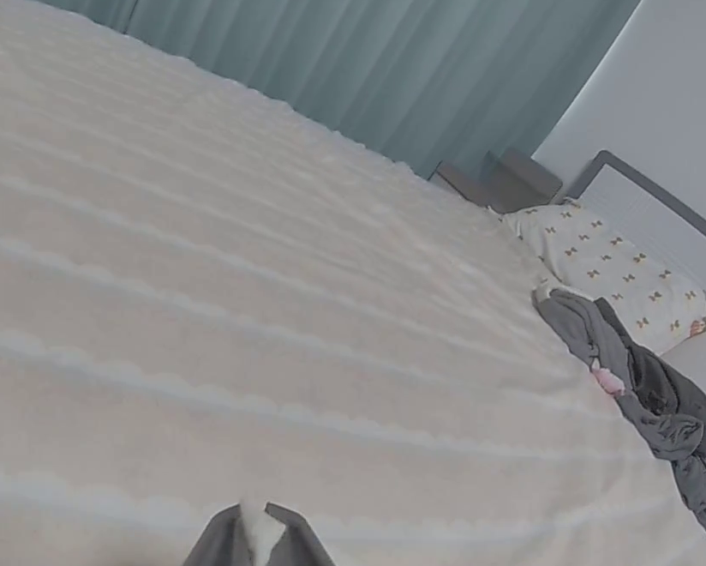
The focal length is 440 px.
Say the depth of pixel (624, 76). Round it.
around 164 centimeters

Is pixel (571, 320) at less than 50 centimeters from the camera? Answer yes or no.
no

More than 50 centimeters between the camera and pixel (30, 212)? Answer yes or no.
no

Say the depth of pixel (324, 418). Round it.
around 29 centimeters

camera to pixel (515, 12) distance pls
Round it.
around 149 centimeters

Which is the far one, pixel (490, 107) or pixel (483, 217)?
pixel (490, 107)

